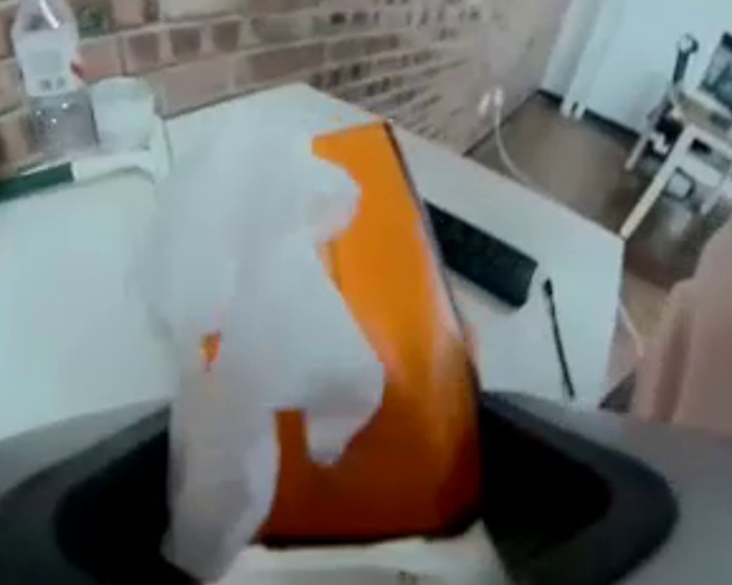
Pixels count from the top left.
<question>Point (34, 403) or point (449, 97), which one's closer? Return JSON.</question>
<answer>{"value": "point (34, 403)"}</answer>
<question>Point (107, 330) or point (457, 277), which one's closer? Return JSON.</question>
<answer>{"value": "point (107, 330)"}</answer>
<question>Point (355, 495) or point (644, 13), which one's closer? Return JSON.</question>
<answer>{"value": "point (355, 495)"}</answer>
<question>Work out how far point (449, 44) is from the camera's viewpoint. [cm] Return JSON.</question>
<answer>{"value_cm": 104.8}</answer>
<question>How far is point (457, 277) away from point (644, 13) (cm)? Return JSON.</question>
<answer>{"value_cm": 351.4}</answer>
